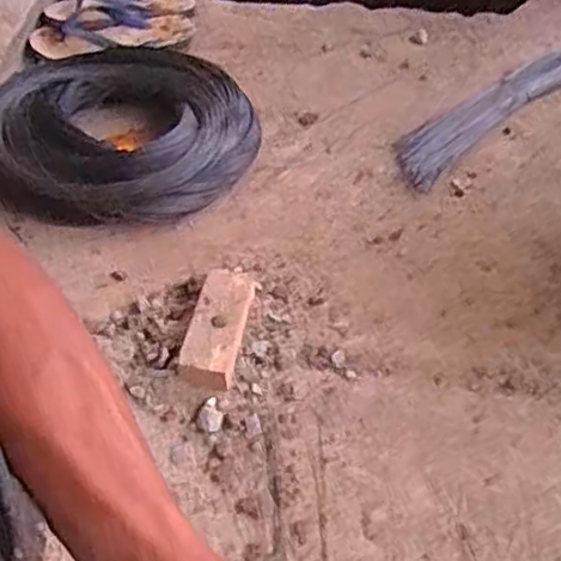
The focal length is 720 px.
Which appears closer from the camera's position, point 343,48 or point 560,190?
point 560,190

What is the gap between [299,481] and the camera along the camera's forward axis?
2.246 ft

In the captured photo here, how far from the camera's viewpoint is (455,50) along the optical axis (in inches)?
44.90

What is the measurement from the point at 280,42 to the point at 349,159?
291 mm

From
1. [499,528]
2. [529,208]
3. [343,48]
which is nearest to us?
[499,528]

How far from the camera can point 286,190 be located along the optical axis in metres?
0.94

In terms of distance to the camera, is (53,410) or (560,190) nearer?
(53,410)

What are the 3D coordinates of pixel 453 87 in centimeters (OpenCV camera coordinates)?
(25.6, -28.5, 109.8)

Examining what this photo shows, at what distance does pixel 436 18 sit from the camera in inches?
48.36

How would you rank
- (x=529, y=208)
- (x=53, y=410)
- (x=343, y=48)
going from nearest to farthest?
(x=53, y=410) → (x=529, y=208) → (x=343, y=48)

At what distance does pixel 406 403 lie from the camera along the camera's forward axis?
0.74 m

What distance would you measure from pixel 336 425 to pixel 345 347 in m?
0.10

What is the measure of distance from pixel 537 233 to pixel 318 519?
0.46 metres

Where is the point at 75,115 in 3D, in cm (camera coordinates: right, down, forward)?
(-27.9, -22.5, 97.0)

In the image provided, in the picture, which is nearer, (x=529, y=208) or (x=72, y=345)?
(x=72, y=345)

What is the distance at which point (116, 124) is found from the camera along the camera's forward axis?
3.238 ft

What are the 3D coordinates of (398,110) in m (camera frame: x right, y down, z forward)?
(0.170, -0.245, 1.063)

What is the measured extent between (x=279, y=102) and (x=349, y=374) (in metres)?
0.46

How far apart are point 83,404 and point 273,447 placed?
47.0cm

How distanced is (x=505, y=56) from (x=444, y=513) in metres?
0.76

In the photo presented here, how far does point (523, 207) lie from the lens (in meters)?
0.93

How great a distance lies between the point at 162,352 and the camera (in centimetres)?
76.1

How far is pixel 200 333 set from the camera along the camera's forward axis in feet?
2.46
